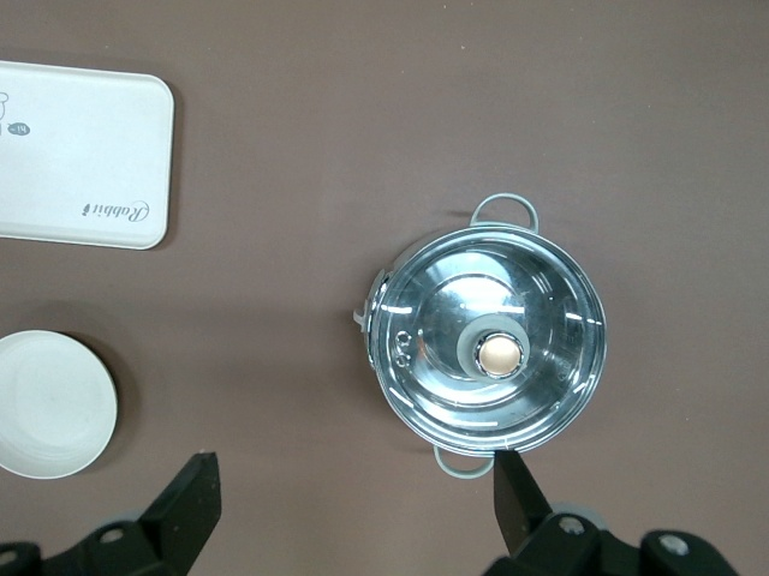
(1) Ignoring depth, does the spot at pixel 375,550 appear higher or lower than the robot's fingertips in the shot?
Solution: Lower
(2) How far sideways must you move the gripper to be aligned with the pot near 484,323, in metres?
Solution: Right 0.105 metres
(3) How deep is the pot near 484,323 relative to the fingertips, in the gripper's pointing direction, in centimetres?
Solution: Approximately 27.7 centimetres
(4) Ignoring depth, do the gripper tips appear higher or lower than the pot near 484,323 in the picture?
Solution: Lower
